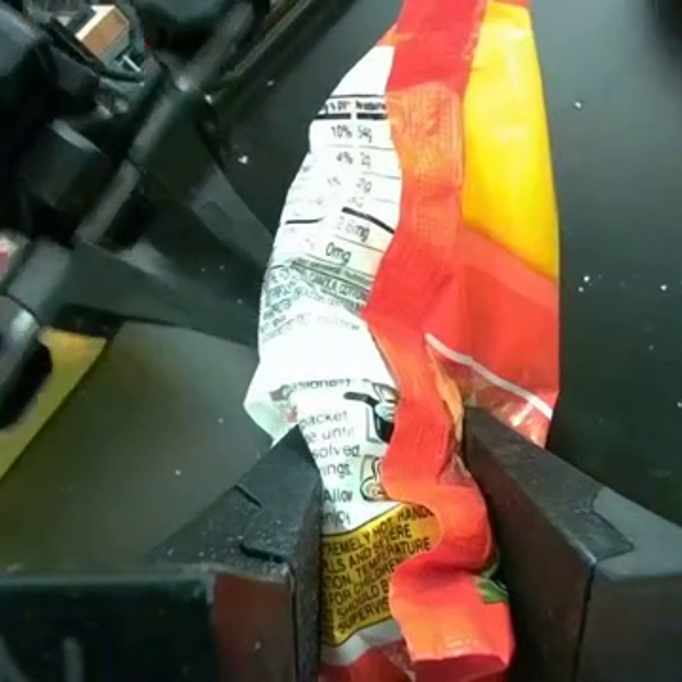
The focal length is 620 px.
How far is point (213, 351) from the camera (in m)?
0.296
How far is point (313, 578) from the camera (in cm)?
7.4
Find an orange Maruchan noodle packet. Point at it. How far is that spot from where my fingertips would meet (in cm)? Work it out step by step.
Where the fingertips would meet: at (410, 444), depth ≈ 10.9 cm
Orange Maruchan noodle packet: at (408, 305), depth ≈ 9.1 cm
Ahead = object depth - fingertip depth = 9.1 - 10.9 = -1.8 cm
Right of the fingertips ≈ -0.2 cm
Down from the fingertips ≈ -2.3 cm
Distance = √(ahead² + right² + down²) = √((-1.8)² + (-0.2)² + (-2.3)²) = 2.9 cm
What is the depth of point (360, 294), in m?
0.091
